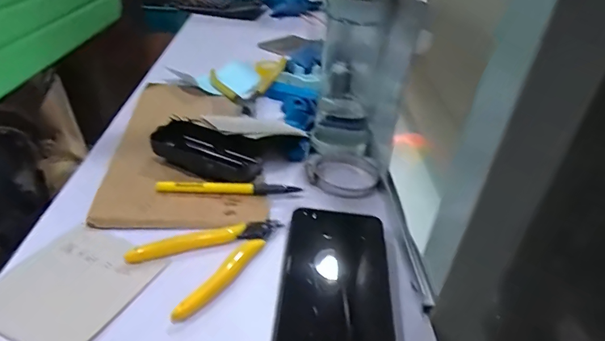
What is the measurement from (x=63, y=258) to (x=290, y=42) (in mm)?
596

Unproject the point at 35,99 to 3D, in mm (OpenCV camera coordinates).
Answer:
(-1027, -274, 1647)

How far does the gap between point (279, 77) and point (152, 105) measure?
0.18 m

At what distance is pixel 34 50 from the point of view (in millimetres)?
1303

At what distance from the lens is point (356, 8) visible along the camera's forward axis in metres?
0.40

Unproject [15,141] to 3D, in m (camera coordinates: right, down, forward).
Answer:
(-1.014, -0.101, 1.514)

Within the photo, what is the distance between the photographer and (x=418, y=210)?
39.3cm

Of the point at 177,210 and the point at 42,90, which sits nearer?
the point at 177,210

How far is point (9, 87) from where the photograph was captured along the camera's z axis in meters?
1.25

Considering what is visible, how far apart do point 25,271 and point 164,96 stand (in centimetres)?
28.7

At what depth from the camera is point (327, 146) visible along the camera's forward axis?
471mm

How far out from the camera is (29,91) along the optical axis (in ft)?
5.30

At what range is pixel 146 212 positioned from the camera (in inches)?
14.45

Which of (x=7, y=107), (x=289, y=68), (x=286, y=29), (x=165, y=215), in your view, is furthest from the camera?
(x=7, y=107)

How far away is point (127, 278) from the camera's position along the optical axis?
312mm

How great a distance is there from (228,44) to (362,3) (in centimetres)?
47.1

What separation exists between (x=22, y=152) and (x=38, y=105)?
218 millimetres

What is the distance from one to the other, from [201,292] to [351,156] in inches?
8.94

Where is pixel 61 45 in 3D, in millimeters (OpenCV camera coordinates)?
(-792, -410, 1405)

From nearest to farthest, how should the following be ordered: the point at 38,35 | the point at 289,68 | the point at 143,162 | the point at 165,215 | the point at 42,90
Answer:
1. the point at 165,215
2. the point at 143,162
3. the point at 289,68
4. the point at 38,35
5. the point at 42,90

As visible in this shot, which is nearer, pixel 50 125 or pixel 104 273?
pixel 104 273

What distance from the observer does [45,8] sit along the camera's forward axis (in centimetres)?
131.9

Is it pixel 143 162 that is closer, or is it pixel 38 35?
pixel 143 162
